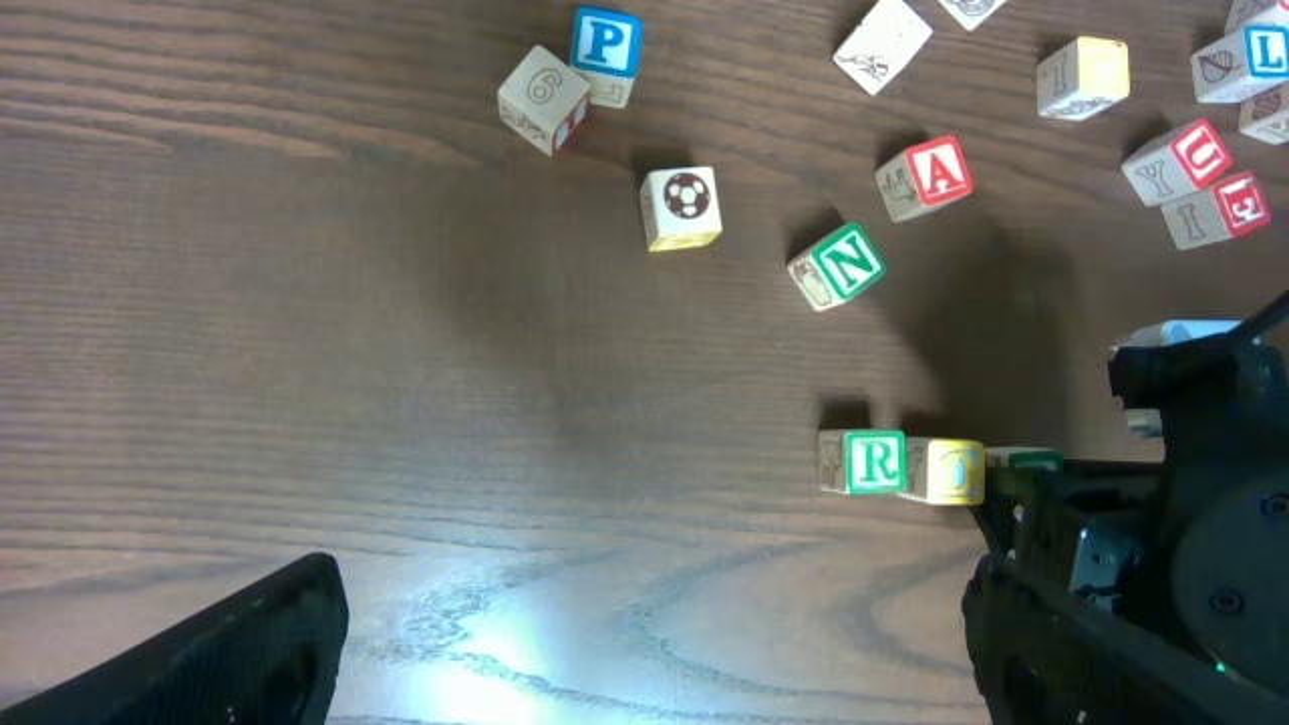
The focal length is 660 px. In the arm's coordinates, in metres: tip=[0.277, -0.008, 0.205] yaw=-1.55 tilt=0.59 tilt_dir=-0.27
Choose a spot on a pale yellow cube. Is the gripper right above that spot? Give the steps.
Pale yellow cube: pixel (947, 474)
Going straight down, the gripper lands at: (560, 482)
Error right in the picture ≈ 0.179 m
Error up in the picture ≈ 0.005 m
Picture right, in the arm's axes = (cos(yaw), sin(yaw)) = (cos(-1.55), sin(-1.55)) = (0.021, -1.000)
Picture up, in the arm's axes = (-sin(yaw), cos(yaw)) = (1.000, 0.021)
Move = error right × picture right + error up × picture up = 0.179 × (0.021, -1.000) + 0.005 × (1.000, 0.021) = (0.009, -0.179) m
Goal = tip + move = (0.277, -0.008) + (0.009, -0.179) = (0.286, -0.187) m
Distance to move = √(0.009² + (-0.179)²) = 0.179 m
Lined up (within 0.02 m)? 0.179 ≥ 0.02, so no
